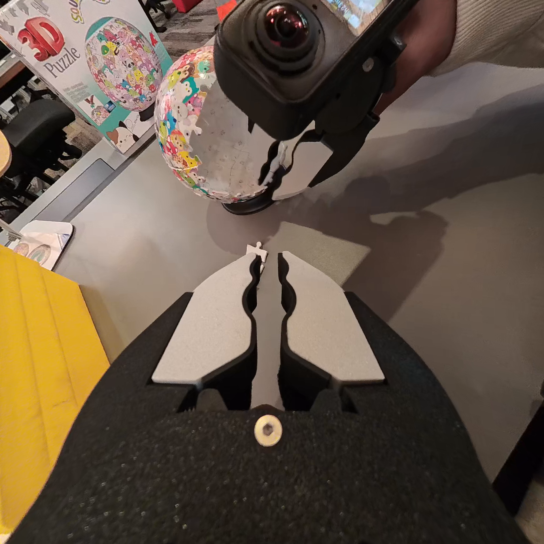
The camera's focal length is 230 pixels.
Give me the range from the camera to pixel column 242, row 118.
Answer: roughly 17.7 cm
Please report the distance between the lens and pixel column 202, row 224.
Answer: roughly 29.0 cm
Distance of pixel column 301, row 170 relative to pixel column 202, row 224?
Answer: roughly 15.0 cm
